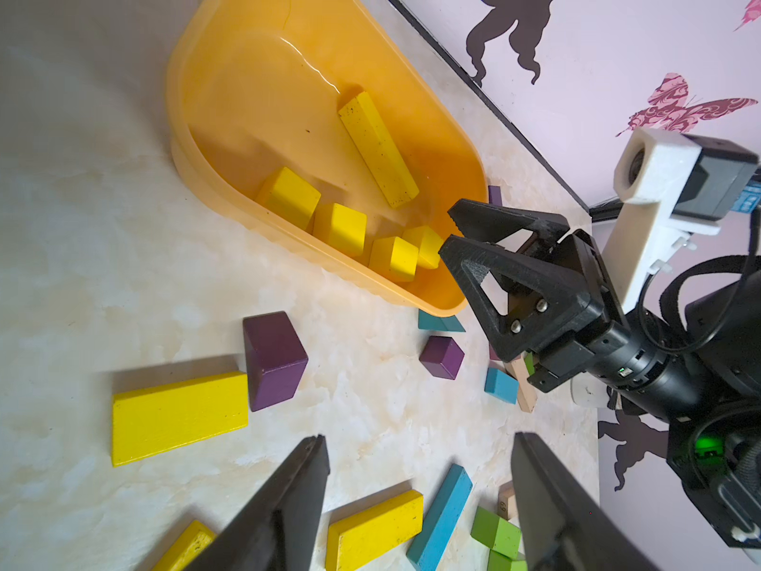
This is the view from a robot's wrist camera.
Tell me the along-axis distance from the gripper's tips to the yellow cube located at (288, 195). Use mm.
~141 millimeters.
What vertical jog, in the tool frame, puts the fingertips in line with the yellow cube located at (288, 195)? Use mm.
38 millimeters up.
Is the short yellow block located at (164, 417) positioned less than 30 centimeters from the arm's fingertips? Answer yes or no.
Yes.
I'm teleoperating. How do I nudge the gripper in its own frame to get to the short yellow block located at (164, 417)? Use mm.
132 millimeters to the left, 49 millimeters down, 54 millimeters forward.
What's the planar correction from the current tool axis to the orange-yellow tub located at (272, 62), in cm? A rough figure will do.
11 centimeters to the left, 11 centimeters up.
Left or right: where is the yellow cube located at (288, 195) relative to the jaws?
Left.
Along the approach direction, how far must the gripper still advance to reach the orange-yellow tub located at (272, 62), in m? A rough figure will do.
~0.21 meters.
